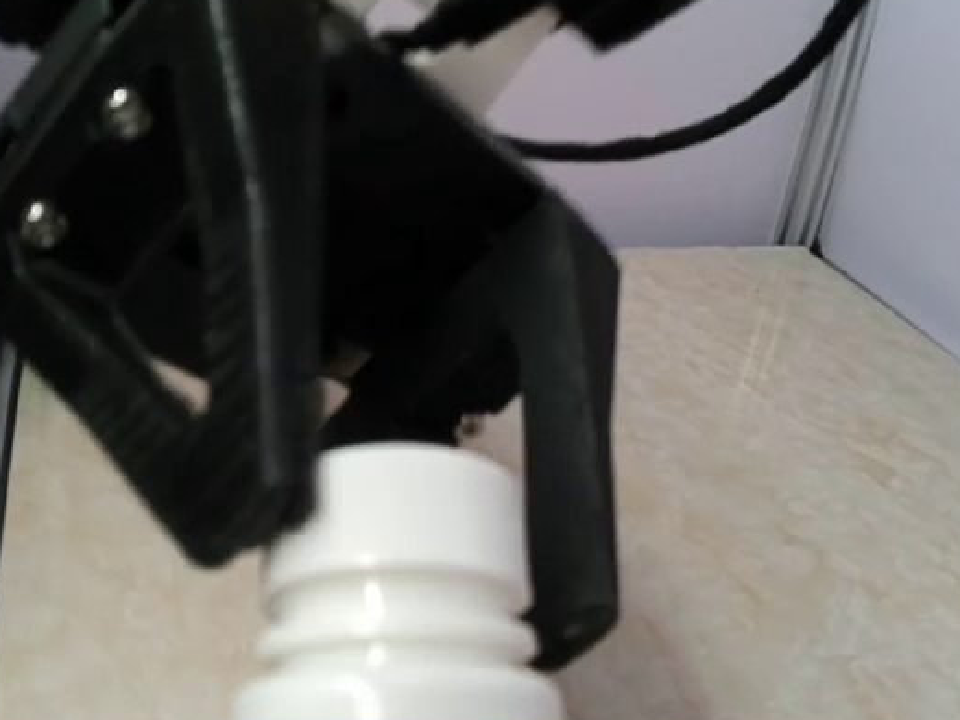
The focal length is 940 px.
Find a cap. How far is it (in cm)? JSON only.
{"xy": [394, 530], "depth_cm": 8.6}
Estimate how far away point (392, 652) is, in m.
0.079
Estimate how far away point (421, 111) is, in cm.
15.0
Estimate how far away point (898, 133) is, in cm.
80.2
